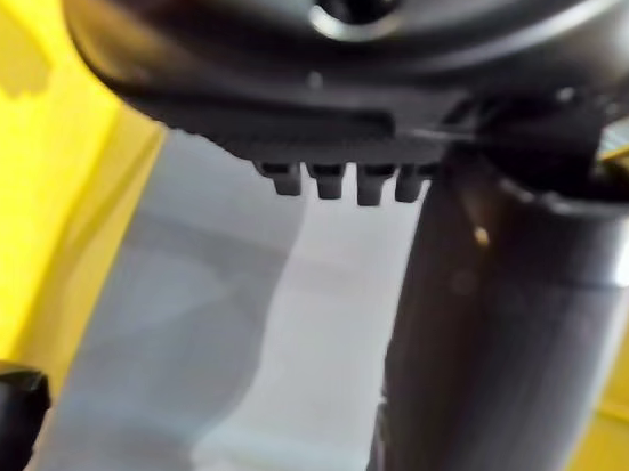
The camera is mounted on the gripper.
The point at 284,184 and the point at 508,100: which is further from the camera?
Comparing the point at 508,100 and the point at 284,184, the more distant object is the point at 284,184.
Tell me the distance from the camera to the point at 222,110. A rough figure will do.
Relative to the camera, the point at 222,110 sits at a depth of 52 mm.
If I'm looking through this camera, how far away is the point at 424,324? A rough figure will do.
The depth of the point at 424,324 is 60 mm.
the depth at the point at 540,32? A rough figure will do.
The camera sees the point at 540,32 at a depth of 40 mm.
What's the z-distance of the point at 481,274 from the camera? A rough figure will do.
The point at 481,274 appears at a camera distance of 48 mm.
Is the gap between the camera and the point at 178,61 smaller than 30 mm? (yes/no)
no
